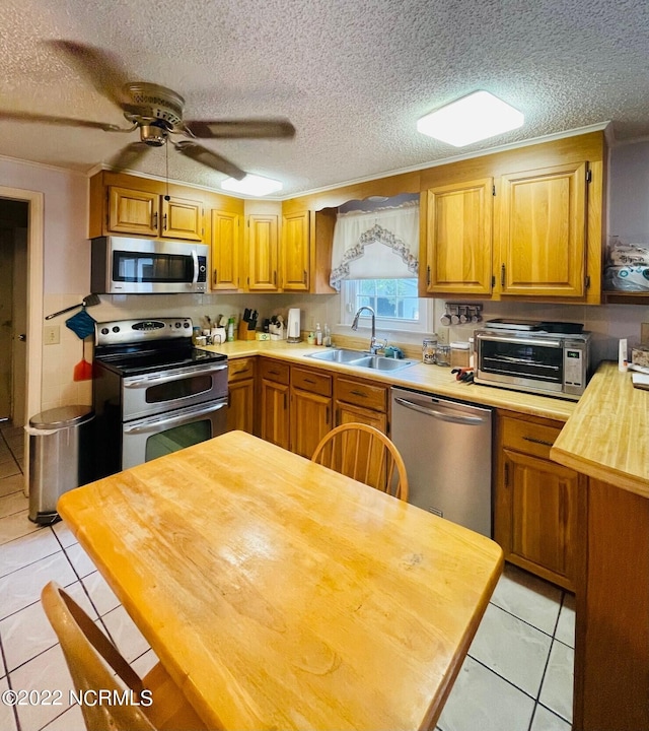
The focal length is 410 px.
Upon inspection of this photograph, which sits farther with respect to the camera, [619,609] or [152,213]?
[152,213]

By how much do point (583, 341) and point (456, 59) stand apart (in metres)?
1.35

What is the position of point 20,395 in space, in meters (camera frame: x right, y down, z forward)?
(-3.05, 0.30, 4.14)

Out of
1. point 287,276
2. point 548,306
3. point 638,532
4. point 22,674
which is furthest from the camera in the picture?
point 287,276

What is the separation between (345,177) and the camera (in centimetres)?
295

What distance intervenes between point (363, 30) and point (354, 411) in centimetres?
199

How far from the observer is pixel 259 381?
11.4 feet

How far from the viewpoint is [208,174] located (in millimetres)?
2930

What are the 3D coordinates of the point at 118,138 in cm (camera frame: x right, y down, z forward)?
(-114, -125, 227)

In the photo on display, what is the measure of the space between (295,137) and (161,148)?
2.69ft

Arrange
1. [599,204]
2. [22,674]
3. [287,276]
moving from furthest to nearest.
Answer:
1. [287,276]
2. [599,204]
3. [22,674]

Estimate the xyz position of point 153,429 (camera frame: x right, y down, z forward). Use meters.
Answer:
(-1.15, 0.43, 2.78)

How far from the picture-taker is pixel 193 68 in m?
1.54

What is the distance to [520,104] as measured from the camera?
180 cm

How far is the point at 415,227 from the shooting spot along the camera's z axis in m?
2.96

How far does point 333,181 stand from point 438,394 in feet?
5.92

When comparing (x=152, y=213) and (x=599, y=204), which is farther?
(x=152, y=213)

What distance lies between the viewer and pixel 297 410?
3.16 metres

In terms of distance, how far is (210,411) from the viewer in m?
3.09

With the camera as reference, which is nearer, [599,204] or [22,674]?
[22,674]

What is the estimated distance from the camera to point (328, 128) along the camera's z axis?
6.83 feet

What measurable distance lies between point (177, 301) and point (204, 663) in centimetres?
323

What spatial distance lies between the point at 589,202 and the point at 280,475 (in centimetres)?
195
